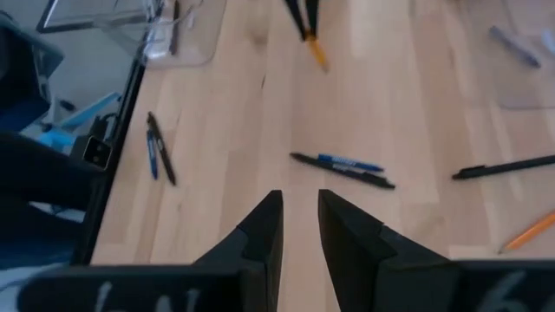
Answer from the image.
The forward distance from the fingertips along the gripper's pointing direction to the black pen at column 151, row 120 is 360 mm.
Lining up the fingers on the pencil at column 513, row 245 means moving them 254 mm right and 150 mm down.
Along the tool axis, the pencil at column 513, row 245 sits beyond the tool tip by 162 mm.
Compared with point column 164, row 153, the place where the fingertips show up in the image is lower.
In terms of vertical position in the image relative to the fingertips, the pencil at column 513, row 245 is further down.
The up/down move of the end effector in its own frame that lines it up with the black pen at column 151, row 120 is 56 mm down.
